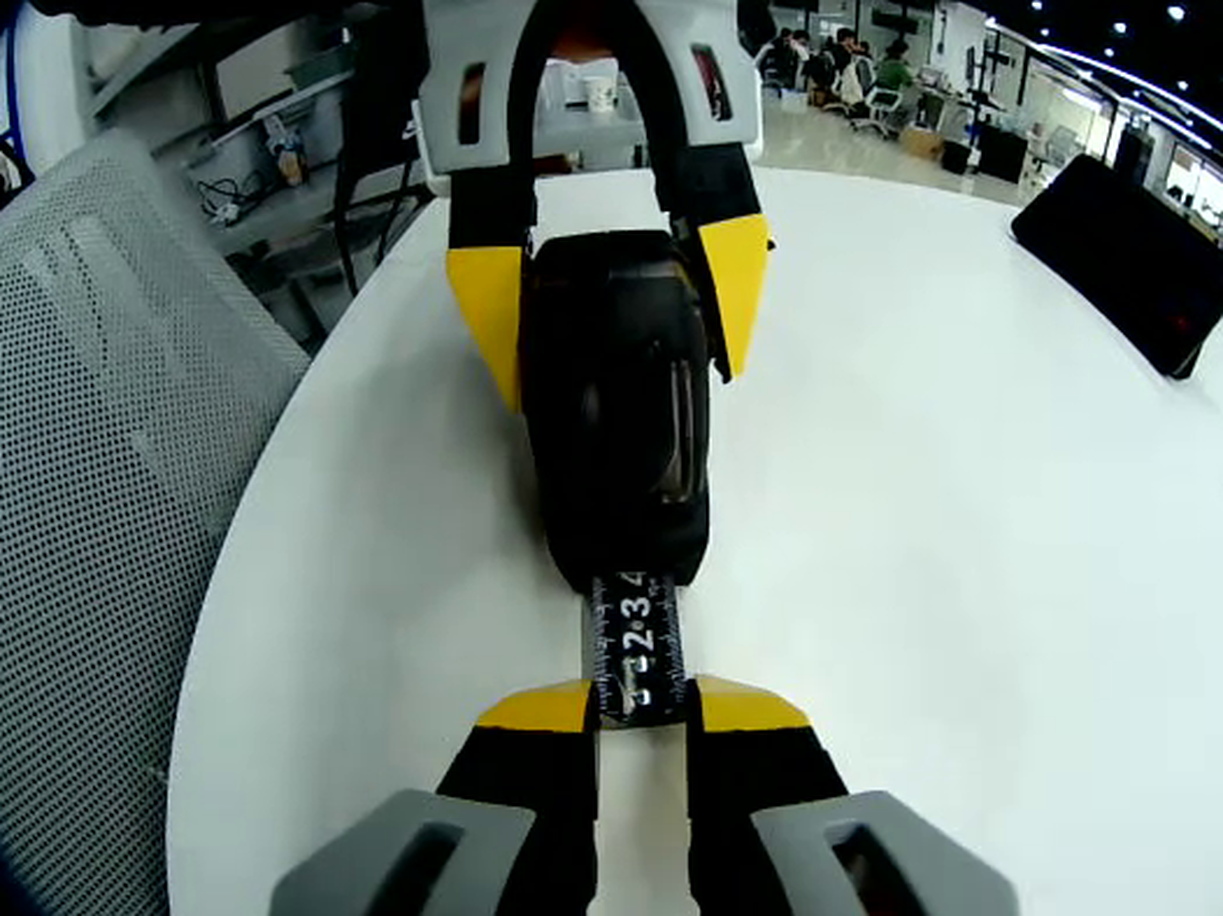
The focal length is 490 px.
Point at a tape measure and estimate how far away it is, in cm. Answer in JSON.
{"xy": [638, 633], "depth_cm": 12.3}
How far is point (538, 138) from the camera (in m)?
0.785
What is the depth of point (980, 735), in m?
0.101
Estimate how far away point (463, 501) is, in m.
0.172
